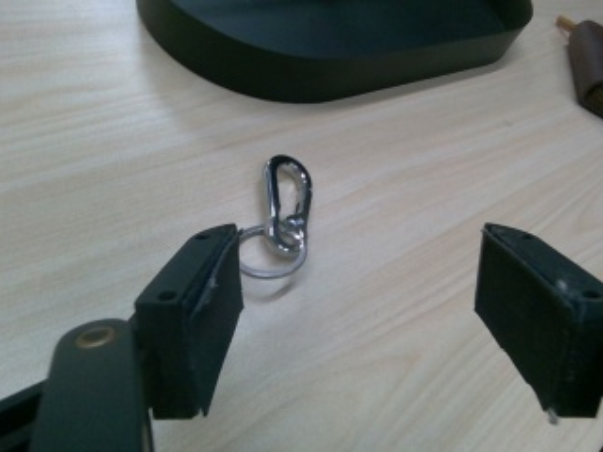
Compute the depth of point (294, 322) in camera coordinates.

154 millimetres.

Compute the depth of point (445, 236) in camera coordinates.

197 millimetres.

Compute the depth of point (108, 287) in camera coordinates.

144 millimetres.

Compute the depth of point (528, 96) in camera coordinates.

289 millimetres.

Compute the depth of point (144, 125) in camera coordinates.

185 millimetres.

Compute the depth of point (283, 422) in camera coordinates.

135 millimetres.

